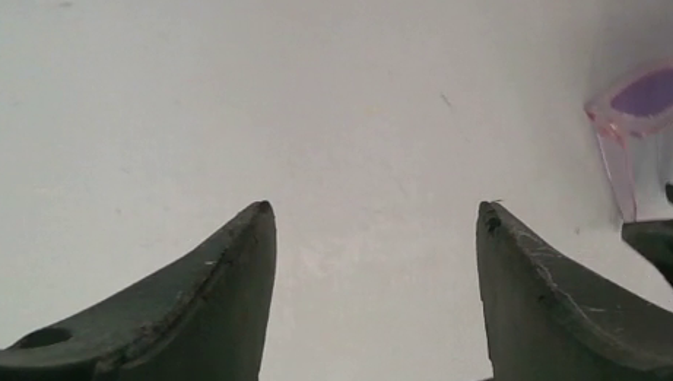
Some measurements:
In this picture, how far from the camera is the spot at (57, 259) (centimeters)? 26.9 cm.
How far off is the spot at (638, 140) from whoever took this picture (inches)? 14.7 in.
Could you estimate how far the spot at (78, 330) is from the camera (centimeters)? 8.0 cm.
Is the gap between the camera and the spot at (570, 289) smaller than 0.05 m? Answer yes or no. No.
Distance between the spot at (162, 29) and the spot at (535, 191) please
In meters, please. 0.218 m.
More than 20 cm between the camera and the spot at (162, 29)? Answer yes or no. Yes.
